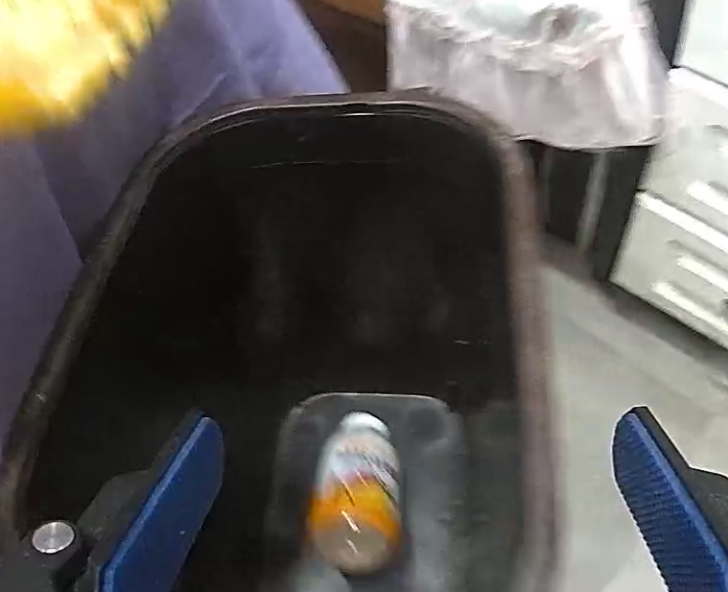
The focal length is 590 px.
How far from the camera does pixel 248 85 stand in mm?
335

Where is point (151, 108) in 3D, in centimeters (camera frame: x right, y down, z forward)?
(-11.8, -10.0, 29.7)

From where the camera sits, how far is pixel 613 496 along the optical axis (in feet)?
2.190

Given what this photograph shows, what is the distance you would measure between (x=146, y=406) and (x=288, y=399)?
221mm

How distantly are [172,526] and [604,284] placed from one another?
2.834 feet

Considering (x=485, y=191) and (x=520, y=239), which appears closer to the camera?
(x=520, y=239)

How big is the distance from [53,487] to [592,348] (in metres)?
0.744

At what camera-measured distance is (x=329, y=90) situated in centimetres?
46.6

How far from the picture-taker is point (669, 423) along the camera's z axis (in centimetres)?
71.2

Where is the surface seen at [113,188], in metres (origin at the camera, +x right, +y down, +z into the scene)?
(-0.133, -0.055, 0.288)

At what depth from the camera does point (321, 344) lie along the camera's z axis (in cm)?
48.8

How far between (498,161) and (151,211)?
0.606ft

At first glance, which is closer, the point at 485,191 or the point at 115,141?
the point at 115,141

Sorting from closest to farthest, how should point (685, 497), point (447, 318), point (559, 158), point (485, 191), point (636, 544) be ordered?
point (685, 497), point (485, 191), point (447, 318), point (636, 544), point (559, 158)

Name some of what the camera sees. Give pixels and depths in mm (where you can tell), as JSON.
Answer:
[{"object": "open black trash bin", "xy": [513, 234], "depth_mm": 248}, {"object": "orange label", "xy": [360, 494]}]

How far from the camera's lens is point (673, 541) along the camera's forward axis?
0.080m

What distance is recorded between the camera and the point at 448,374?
0.489 metres

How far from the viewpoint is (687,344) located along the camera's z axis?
0.778 meters
